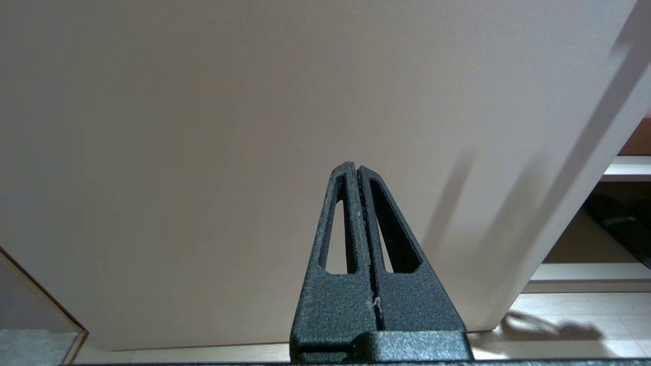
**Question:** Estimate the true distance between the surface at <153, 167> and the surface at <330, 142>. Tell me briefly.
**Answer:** 24.3cm

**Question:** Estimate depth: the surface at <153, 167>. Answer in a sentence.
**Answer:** It's 45.1cm away.

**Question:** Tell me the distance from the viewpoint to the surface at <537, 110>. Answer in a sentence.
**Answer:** That's 40.3cm.

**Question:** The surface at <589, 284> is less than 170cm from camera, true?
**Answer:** Yes

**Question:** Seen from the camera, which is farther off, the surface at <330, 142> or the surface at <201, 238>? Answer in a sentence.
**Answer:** The surface at <201, 238> is farther.

